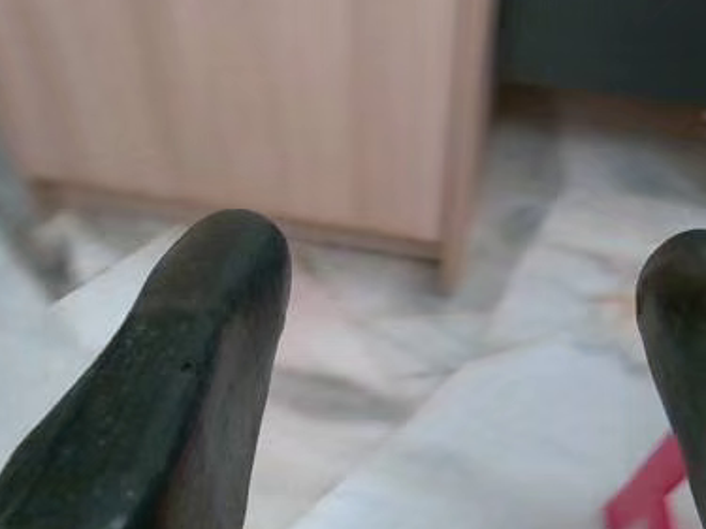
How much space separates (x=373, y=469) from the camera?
2.584 feet

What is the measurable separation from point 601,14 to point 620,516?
1.739ft

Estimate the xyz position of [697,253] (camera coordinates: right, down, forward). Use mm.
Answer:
(43, -1, 93)

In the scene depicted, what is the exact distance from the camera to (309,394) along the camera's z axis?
0.853 meters

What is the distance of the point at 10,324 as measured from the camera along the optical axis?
0.926 metres

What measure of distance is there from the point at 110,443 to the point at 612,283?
0.976m

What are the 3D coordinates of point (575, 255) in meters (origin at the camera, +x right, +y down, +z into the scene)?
(0.299, -0.013, 1.010)

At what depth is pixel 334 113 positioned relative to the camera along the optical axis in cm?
80.5

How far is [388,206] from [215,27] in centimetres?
26.8

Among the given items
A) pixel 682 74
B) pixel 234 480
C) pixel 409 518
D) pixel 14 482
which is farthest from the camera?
pixel 682 74

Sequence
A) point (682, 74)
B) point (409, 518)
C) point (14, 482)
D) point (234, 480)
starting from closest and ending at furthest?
point (14, 482), point (234, 480), point (409, 518), point (682, 74)

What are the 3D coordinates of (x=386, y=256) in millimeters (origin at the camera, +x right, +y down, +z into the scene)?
(46, -11, 1004)

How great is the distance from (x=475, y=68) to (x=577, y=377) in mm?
371

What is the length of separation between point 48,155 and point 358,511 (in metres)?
0.562

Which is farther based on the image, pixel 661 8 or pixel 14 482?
pixel 661 8

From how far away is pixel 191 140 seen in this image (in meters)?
0.879

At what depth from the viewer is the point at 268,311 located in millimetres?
99

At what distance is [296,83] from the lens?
0.792 meters

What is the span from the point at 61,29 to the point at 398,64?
0.363 metres

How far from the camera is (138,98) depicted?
0.857 meters

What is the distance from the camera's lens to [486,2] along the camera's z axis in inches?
28.81

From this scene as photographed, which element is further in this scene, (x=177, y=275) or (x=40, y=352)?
(x=40, y=352)
